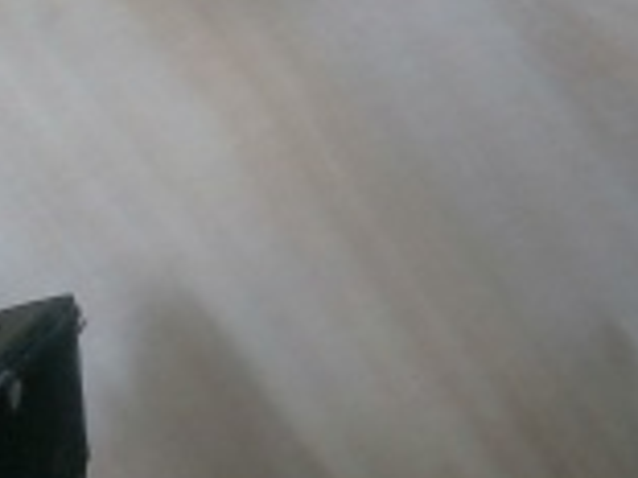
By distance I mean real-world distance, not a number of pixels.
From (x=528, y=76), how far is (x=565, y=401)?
0.162ft

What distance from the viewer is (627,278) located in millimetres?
133

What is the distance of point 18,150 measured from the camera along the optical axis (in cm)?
13.9

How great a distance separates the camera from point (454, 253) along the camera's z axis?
13.4cm

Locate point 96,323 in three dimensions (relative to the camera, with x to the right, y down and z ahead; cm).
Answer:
(-3.3, 1.3, 13.5)

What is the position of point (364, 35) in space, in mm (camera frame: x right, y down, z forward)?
(7, -31, 139)

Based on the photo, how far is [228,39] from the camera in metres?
0.14

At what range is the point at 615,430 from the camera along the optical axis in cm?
13.0

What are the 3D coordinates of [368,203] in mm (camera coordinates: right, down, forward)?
(8, -5, 136)

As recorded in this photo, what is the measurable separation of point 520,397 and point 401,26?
0.193 ft

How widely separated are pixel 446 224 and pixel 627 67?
37 mm

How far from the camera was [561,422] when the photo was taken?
13.0cm

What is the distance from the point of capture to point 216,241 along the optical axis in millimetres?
136

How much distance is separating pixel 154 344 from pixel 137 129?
33 millimetres

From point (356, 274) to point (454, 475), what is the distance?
0.109ft

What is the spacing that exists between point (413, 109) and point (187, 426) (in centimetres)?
5.9

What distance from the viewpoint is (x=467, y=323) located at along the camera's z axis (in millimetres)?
133

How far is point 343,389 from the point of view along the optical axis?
13.2 centimetres
